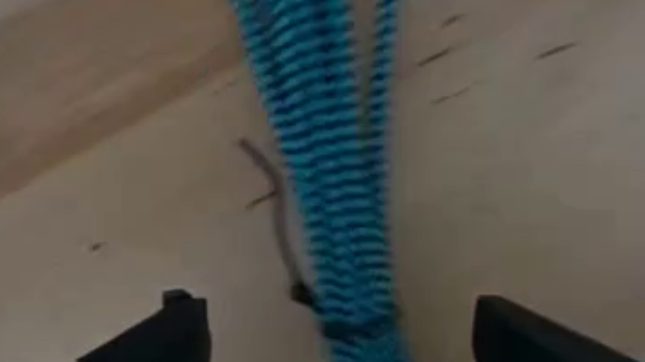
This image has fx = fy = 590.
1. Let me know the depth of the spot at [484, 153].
Somewhere near 4.3 inches.
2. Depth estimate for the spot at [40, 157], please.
It's 4.8 inches away.
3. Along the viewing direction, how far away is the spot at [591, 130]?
The camera is 4.3 inches from the spot at [591, 130].
